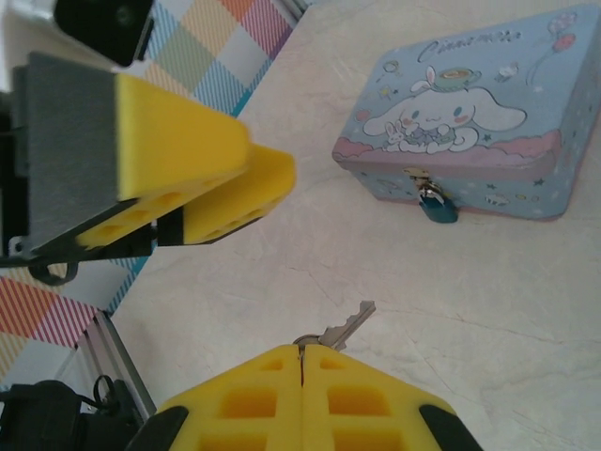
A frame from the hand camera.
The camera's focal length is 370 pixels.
How far is the pale blue cartoon tin at (463, 122) from me, looking through this camera? I need it in cm. 25.9
Depth order question: does pixel (245, 317) come after pixel (516, 23) going away from the camera? yes
What distance separates pixel (586, 158) from the camera? I need it in cm. 26.8
